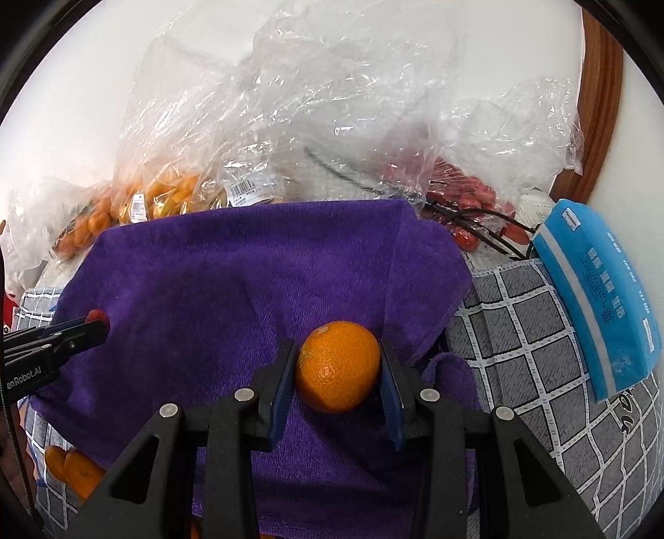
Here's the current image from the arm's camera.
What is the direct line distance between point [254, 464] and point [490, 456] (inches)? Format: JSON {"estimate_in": 4.5}
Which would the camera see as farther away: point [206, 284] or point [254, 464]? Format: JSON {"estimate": "point [206, 284]"}
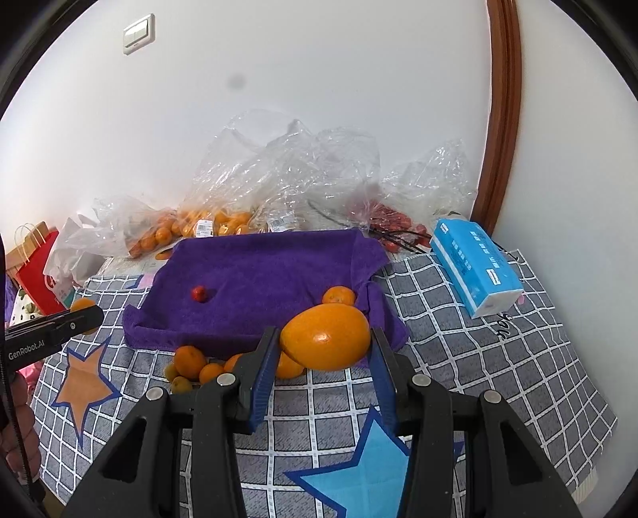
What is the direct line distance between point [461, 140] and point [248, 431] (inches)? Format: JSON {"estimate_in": 24.3}
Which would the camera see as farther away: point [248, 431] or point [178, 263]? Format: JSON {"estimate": "point [178, 263]"}
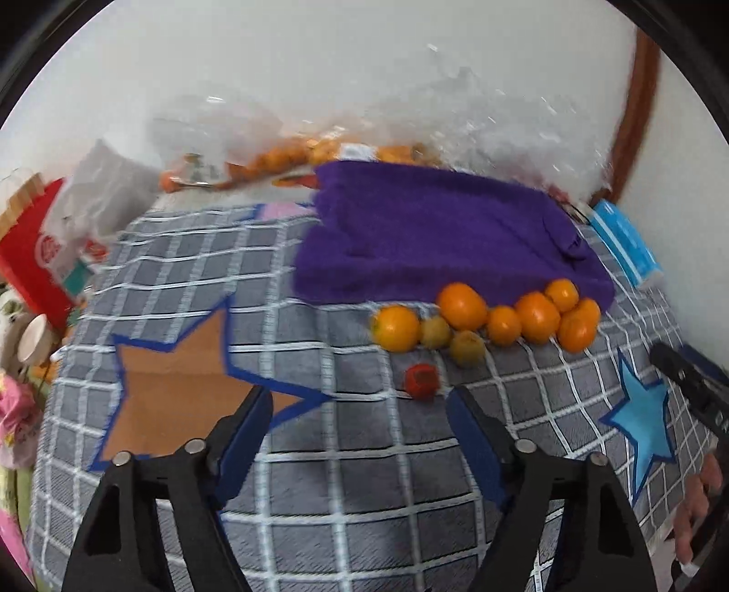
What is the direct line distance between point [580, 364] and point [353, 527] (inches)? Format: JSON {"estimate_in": 9.4}
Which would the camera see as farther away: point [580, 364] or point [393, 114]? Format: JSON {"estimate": "point [393, 114]"}
